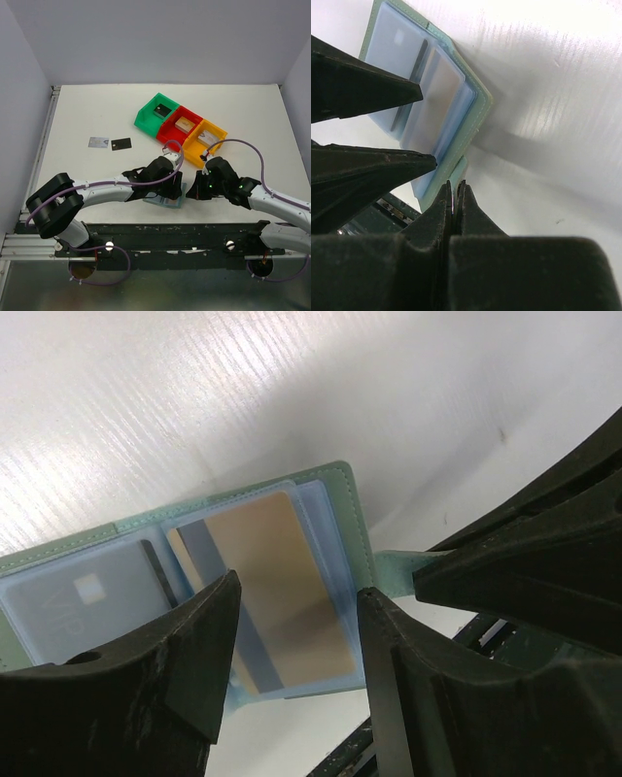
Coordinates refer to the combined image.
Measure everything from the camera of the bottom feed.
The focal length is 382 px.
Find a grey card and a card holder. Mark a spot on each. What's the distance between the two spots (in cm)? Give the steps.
Grey card: pixel (87, 591), depth ~ 14.8 cm
Card holder: pixel (335, 506), depth ~ 14.6 cm
Difference across the image ~ 10.2 cm
Depth difference = 14.8 - 14.6 = 0.2 cm
Total distance = sqrt(difference across the image**2 + depth difference**2) = sqrt(10.2**2 + 0.2**2) = 10.2 cm
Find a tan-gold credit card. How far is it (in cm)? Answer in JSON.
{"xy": [278, 583], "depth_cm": 15.5}
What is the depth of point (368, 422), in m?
0.191
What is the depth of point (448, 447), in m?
0.212
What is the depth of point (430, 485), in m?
0.211
